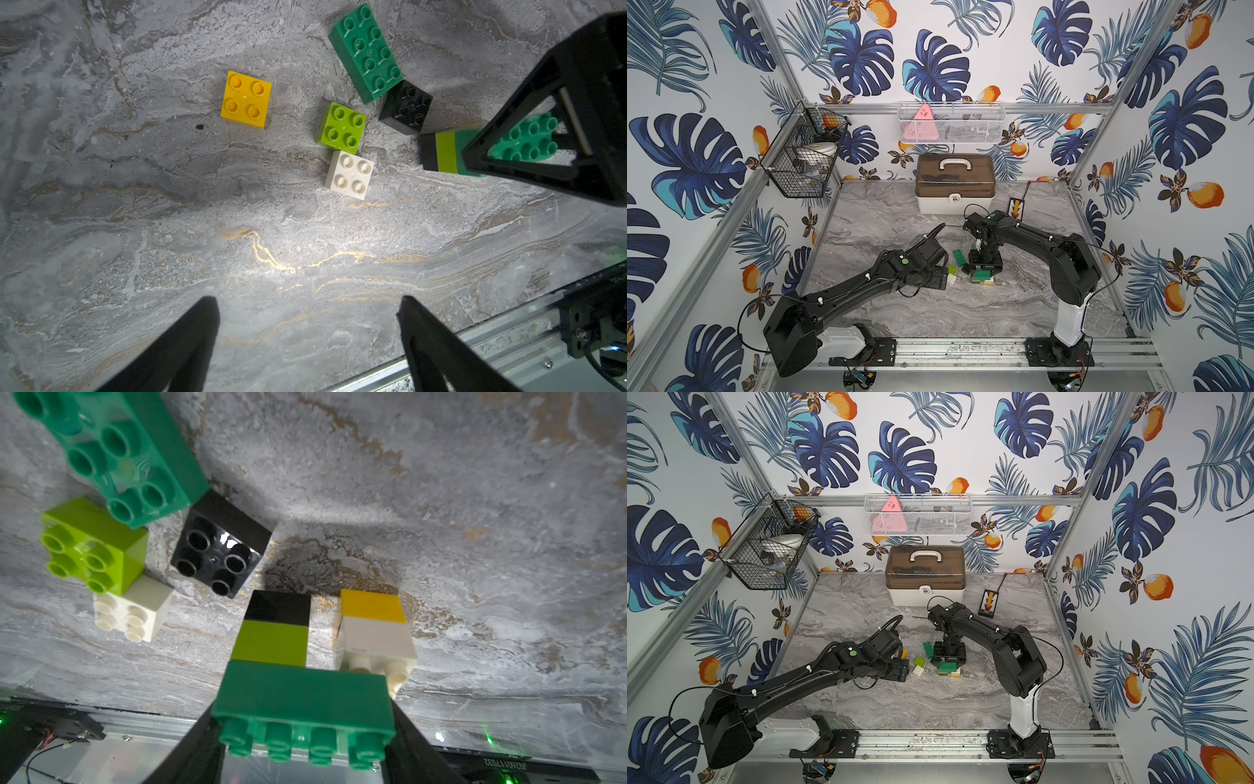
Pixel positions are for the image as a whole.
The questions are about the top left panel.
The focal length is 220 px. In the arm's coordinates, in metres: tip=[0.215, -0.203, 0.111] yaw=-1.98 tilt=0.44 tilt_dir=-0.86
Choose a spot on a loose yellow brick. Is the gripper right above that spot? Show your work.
Loose yellow brick: pixel (246, 99)
Spot straight below the gripper: (286, 238)
Offset right in the image ≈ -0.030 m
Offset up in the image ≈ 0.106 m
Image right, in the arm's axes = (cos(yaw), sin(yaw)) = (cos(-1.98), sin(-1.98)) = (-0.398, -0.917)
Image up, in the arm's axes = (-sin(yaw), cos(yaw)) = (0.917, -0.398)
Move = offset right × image right + offset up × image up = -0.030 × (-0.398, -0.917) + 0.106 × (0.917, -0.398) = (0.109, -0.015) m
Target = tip + move = (0.215, -0.203) + (0.109, -0.015) = (0.324, -0.218) m
Distance to move = √(0.109² + (-0.015)²) = 0.110 m
Lined up (within 0.02 m)? 0.110 ≥ 0.02, so no
